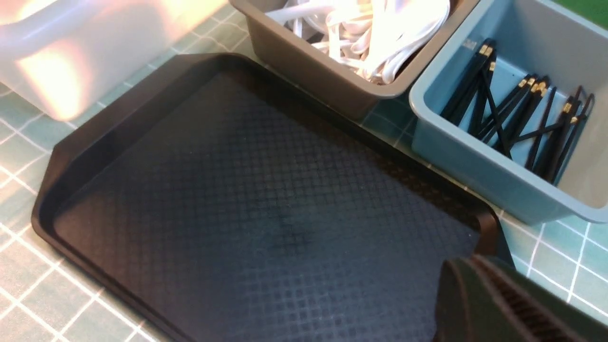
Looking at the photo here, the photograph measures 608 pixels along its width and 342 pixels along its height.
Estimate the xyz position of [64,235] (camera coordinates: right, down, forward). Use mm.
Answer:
(-227, 52, 397)

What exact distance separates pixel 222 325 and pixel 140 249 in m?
0.104

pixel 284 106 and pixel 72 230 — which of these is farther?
pixel 284 106

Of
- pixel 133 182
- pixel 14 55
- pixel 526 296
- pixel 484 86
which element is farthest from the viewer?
pixel 484 86

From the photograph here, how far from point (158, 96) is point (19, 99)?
151mm

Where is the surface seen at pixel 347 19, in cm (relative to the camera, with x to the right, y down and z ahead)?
(4.1, -18.6, 50.2)

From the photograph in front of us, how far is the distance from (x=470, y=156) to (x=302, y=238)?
7.51 inches

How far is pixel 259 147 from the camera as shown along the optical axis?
0.482 m

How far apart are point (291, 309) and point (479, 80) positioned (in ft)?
1.231

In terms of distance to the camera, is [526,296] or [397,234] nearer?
[526,296]

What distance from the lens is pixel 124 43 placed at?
0.453 meters

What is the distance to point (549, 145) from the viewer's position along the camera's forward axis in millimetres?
528

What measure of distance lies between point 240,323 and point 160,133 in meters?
0.223

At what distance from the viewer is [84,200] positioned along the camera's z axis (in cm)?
41.7

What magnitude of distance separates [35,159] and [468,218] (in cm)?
45.7

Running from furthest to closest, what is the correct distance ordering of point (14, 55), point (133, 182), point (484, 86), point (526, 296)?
point (484, 86)
point (133, 182)
point (14, 55)
point (526, 296)

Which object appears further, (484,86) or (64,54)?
(484,86)

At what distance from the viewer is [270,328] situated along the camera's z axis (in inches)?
15.14

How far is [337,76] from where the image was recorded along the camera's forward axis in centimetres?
44.5

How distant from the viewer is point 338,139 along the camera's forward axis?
0.507 m

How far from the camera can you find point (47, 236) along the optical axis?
384mm

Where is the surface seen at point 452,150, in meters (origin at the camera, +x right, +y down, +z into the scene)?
(0.147, -0.030, 0.454)

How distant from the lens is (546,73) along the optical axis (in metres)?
0.596
